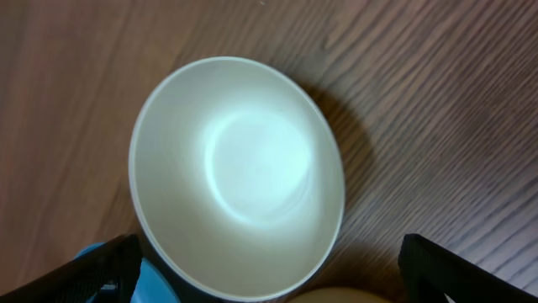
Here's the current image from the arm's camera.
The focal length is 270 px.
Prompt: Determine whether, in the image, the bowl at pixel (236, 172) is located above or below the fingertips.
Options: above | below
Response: above

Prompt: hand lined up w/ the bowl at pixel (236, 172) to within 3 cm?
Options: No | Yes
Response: No

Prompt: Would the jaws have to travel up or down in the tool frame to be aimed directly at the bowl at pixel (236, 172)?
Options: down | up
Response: down

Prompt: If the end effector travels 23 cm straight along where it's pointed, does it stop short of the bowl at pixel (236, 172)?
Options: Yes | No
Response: No

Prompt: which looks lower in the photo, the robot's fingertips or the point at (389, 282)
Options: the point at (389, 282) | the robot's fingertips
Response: the point at (389, 282)

